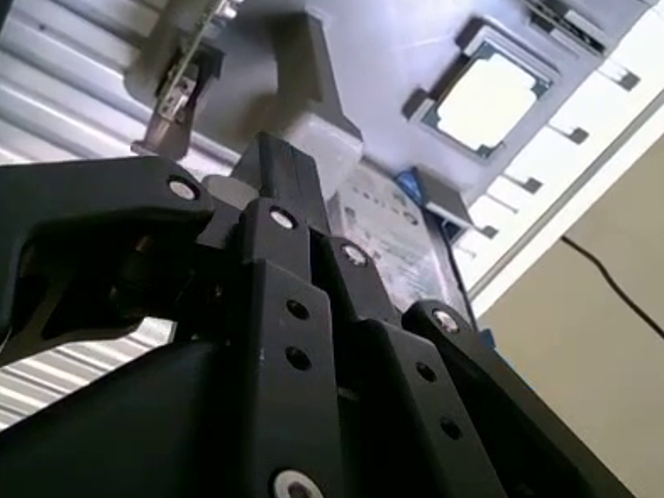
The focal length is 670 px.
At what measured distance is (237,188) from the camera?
132mm

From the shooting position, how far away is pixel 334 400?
80 mm

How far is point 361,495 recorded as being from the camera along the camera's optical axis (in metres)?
0.080

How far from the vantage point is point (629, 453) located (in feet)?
6.617

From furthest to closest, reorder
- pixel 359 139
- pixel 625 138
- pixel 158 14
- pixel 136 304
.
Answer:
1. pixel 625 138
2. pixel 158 14
3. pixel 359 139
4. pixel 136 304

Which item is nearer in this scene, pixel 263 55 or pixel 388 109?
pixel 263 55

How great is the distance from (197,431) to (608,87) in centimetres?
37.6

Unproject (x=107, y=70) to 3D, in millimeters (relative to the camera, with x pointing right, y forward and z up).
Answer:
(-124, 353, 99)

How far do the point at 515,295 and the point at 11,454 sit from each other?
1628mm

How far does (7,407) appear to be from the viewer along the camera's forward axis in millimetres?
495

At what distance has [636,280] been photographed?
5.378 feet

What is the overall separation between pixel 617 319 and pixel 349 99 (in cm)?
151.2

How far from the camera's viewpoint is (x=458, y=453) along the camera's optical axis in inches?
3.24

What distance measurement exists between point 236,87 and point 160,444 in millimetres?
313

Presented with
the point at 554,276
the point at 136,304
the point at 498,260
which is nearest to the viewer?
the point at 136,304

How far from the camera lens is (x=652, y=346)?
1.775m

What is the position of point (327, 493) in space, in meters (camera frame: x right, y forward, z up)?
(-0.001, 0.067, -0.023)

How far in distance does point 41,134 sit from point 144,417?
0.347 meters

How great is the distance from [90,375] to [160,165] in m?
0.415

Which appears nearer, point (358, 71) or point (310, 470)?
point (310, 470)

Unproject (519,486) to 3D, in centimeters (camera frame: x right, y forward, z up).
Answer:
(2.7, 10.3, -3.4)

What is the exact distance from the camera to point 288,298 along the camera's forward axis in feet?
0.305

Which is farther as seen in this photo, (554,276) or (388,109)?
(554,276)
